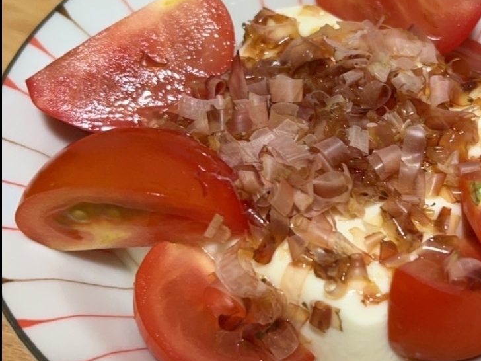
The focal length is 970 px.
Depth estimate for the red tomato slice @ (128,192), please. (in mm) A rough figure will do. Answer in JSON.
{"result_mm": 258}
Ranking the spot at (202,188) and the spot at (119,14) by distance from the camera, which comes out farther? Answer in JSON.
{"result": "spot at (119,14)"}
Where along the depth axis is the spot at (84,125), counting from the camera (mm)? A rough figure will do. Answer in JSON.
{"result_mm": 302}
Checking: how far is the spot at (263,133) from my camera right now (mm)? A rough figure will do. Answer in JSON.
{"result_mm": 286}
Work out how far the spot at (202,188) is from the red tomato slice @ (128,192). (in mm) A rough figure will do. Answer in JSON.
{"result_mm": 20}
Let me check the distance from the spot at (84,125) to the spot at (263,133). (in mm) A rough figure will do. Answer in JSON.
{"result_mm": 60}
